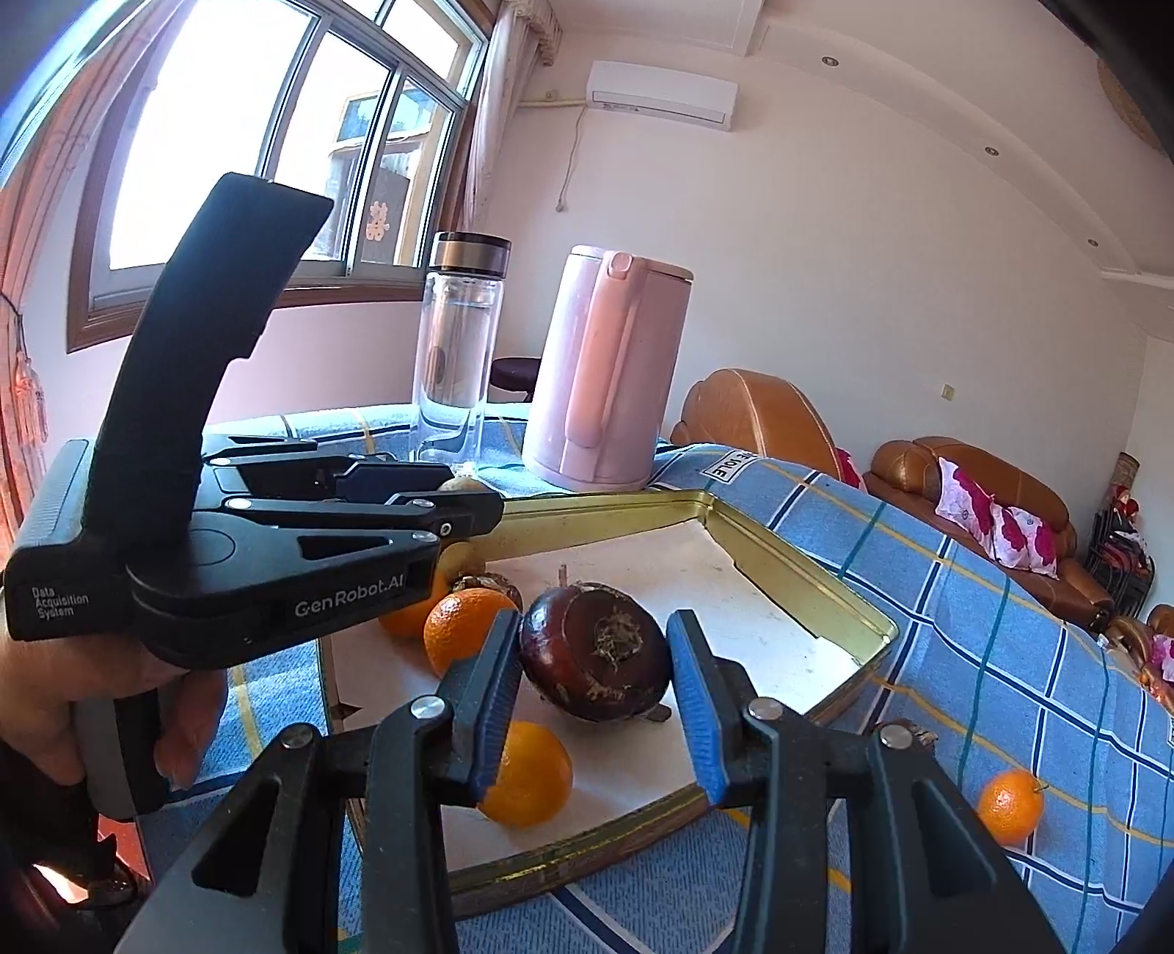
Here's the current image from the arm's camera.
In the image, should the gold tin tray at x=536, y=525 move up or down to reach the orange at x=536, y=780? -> Down
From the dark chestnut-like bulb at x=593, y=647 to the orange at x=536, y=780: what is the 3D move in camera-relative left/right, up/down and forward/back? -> Left by 1.8 cm / down by 5.4 cm / forward by 2.1 cm
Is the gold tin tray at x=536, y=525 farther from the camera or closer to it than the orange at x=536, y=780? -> Farther
